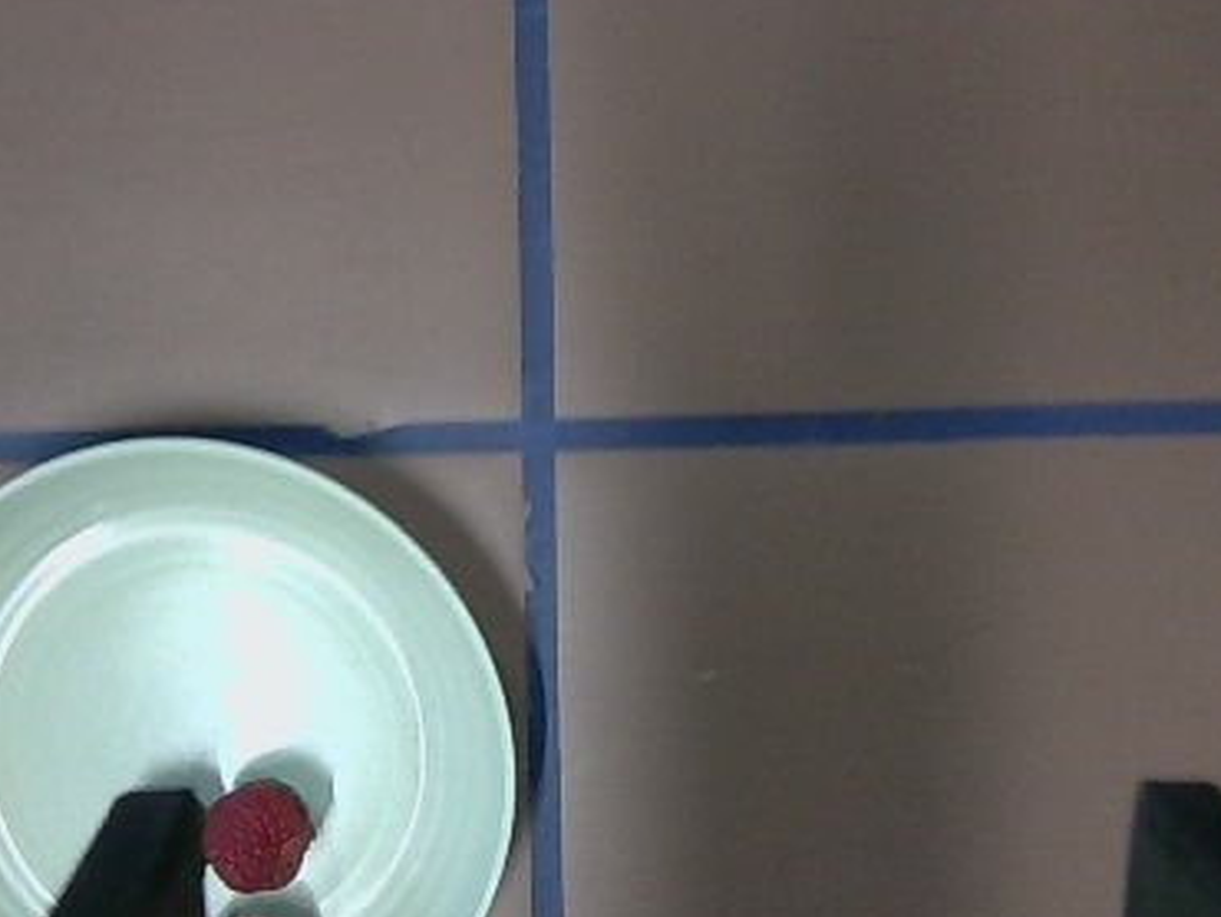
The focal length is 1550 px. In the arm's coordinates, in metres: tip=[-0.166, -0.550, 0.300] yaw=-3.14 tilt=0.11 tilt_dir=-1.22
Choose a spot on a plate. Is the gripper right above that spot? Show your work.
Plate: pixel (169, 608)
Going straight down, the gripper lands at: (654, 482)
Gap right in the picture ≈ -0.145 m
Gap up in the picture ≈ -0.037 m
Picture right, in the arm's axes = (cos(yaw), sin(yaw)) = (cos(-3.14), sin(-3.14)) = (-1.000, -0.002)
Picture up, in the arm's axes = (-sin(yaw), cos(yaw)) = (0.002, -1.000)
Move = gap right × picture right + gap up × picture up = -0.145 × (-1.000, -0.002) + (-0.037) × (0.002, -1.000) = (0.145, 0.037) m
New position = tip + move = (-0.166, -0.550) + (0.145, 0.037) = (-0.021, -0.513) m
Length of the move = √(0.145² + 0.037²) = 0.150 m
Lined up (within 0.02 m)? 0.150 ≥ 0.02, so no
